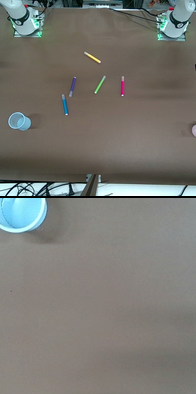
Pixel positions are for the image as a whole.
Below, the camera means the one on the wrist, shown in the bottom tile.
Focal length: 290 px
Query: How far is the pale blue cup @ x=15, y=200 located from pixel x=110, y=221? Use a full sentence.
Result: distance from the pale blue cup @ x=15, y=200 to pixel x=110, y=221 is roughly 17.0 centimetres
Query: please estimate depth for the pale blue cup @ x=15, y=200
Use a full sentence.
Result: The pale blue cup @ x=15, y=200 appears at a camera distance of 50.0 centimetres.
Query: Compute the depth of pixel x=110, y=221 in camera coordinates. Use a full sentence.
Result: From where the picture was taken, pixel x=110, y=221 is about 52.9 centimetres away.
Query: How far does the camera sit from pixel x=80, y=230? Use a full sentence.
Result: The distance from the camera to pixel x=80, y=230 is 52.7 centimetres.
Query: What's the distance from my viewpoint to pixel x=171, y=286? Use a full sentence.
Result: Looking through the camera, pixel x=171, y=286 is about 56.2 centimetres away.
